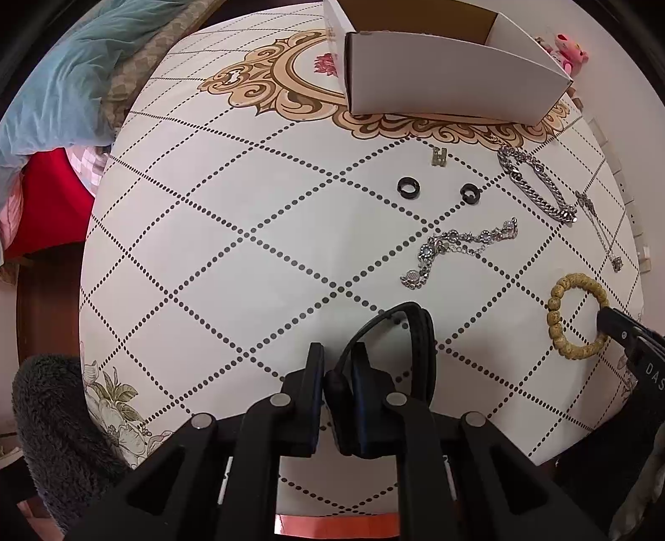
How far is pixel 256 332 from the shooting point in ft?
0.438

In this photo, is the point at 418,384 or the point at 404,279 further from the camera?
the point at 404,279

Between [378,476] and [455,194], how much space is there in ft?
0.579

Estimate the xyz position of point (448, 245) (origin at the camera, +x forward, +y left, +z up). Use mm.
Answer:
(136, -66, 15)

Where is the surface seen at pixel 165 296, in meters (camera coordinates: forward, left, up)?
(0.141, 0.108, -0.015)

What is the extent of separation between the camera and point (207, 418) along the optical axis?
2.45 inches

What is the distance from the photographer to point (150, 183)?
0.160m

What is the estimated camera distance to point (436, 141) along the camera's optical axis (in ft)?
0.503

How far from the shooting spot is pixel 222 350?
0.434 ft

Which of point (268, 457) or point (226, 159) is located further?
point (226, 159)

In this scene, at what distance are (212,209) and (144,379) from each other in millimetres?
126

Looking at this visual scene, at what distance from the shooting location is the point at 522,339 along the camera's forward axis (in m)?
0.123

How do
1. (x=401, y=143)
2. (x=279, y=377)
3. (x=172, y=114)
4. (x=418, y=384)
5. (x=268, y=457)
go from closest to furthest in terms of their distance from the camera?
1. (x=268, y=457)
2. (x=418, y=384)
3. (x=279, y=377)
4. (x=401, y=143)
5. (x=172, y=114)

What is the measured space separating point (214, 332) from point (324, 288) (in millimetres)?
69

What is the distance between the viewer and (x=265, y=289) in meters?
0.138

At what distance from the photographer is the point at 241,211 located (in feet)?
0.489

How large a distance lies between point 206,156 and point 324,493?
23.8 cm

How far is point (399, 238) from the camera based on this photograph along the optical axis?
0.140 metres

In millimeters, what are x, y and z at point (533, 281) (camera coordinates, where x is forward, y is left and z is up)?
(130, -130, -5)

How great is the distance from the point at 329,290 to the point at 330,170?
0.244 ft

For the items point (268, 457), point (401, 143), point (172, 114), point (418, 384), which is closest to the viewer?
point (268, 457)

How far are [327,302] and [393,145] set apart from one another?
0.110 meters

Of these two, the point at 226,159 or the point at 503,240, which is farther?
the point at 226,159
